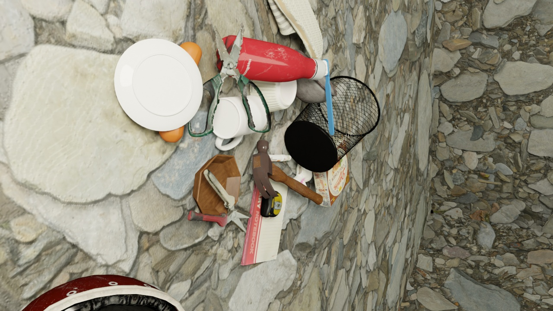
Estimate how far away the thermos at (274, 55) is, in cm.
76.7
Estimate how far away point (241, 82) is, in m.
0.67
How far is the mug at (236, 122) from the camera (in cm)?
75.0
